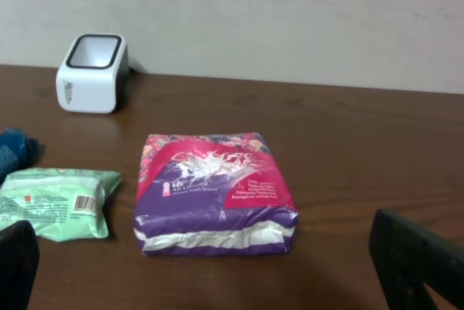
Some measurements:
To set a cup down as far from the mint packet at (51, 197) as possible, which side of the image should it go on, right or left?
Right.

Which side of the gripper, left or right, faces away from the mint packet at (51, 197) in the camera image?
Right.

